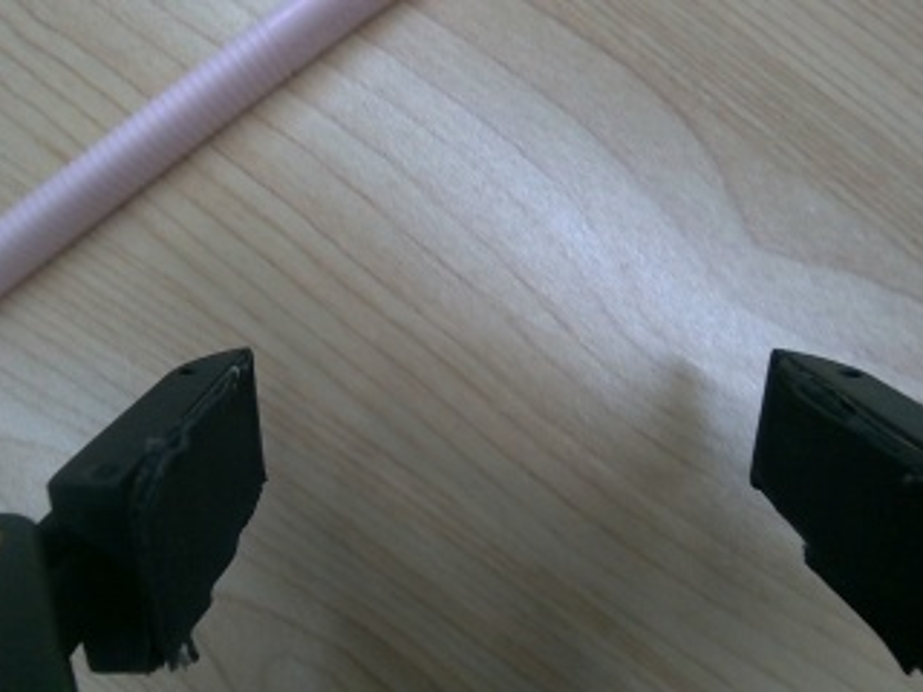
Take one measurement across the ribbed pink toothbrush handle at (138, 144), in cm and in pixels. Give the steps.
True span: about 1.2 cm
Endpoints: (123, 124), (161, 174)
Apparent span = sqrt((161 - 123)^2 + (174 - 124)^2) = 63 px
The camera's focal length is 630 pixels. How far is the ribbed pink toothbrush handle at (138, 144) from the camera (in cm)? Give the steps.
Distance from the camera = focal length * true span / apparent span = 630 * 1.2 / 63 = 12.0 cm
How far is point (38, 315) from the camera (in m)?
0.12
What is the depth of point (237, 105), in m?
0.12
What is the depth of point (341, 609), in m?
0.12
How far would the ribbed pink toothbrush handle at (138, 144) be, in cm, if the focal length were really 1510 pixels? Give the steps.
Distance from the camera = focal length * true span / apparent span = 1510 * 1.2 / 63 = 28.8 cm
